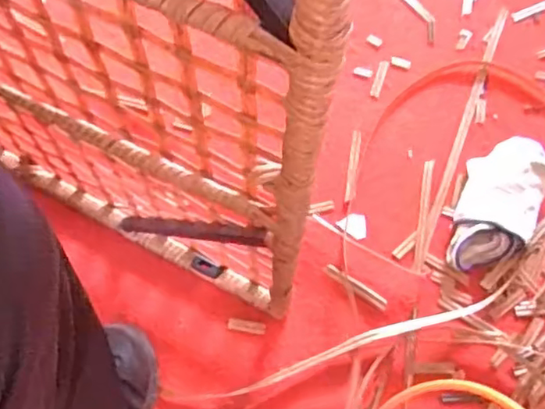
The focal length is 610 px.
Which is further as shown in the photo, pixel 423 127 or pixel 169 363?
pixel 423 127

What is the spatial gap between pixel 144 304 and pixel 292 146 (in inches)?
15.85

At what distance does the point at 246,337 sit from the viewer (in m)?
0.649

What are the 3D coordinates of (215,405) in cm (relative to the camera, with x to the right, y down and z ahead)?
(-5.9, 20.6, 61.6)

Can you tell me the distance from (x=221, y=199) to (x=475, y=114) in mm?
457

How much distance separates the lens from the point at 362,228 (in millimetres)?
695

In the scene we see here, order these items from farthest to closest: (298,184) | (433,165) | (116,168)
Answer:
(433,165) > (116,168) > (298,184)

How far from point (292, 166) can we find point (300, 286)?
346 mm

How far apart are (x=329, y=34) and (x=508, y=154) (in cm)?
53.6

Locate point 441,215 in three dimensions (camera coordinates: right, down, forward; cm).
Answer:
(19.8, 1.3, 70.1)

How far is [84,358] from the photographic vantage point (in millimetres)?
450

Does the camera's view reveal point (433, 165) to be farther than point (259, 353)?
Yes

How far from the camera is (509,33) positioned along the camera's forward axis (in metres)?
0.820

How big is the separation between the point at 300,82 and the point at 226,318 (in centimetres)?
43.2

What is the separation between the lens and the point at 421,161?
73.4 centimetres

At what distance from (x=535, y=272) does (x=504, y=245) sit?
4.8 cm

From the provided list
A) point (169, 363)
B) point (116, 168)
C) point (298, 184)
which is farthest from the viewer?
point (169, 363)

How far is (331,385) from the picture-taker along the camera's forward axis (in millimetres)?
616

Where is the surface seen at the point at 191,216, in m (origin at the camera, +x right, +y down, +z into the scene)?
(-0.077, 0.012, 0.580)

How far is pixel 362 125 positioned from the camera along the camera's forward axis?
2.497 feet

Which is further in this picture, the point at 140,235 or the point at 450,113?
the point at 450,113

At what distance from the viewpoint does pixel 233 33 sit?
26.1 centimetres

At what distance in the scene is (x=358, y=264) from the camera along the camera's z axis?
666 mm
